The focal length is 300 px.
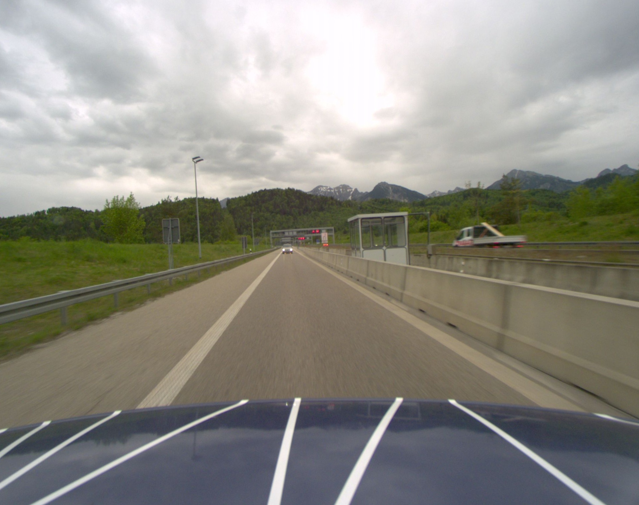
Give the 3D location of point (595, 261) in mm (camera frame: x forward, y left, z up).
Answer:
(7423, -6310, -192)

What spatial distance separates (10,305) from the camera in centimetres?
844

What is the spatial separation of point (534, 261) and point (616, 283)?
3.39 metres

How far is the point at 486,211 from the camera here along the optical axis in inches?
1930

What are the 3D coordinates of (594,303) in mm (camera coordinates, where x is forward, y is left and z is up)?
(6930, -5848, -1085)

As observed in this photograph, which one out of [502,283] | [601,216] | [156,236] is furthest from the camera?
[156,236]

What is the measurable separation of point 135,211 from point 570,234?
44630 millimetres

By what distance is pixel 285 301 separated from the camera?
8.83 meters

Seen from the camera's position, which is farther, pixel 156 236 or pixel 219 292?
pixel 156 236

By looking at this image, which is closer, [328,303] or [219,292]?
[328,303]

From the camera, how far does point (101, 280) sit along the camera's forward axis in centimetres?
1342

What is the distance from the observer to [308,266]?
71.1 feet

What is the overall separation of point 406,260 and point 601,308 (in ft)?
25.8

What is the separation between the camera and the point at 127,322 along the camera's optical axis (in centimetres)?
671

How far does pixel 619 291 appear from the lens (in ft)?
21.5

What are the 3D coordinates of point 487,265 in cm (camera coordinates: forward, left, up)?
(1055, -558, -42)

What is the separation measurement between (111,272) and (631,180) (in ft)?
150

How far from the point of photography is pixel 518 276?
30.4 ft

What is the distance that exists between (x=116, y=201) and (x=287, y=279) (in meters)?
29.2

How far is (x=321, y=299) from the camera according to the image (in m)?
9.03

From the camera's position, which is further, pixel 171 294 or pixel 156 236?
pixel 156 236

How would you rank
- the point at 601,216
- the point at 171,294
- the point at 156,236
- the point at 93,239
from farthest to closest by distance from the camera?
the point at 156,236, the point at 601,216, the point at 93,239, the point at 171,294

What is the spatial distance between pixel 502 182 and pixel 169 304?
52.9 metres
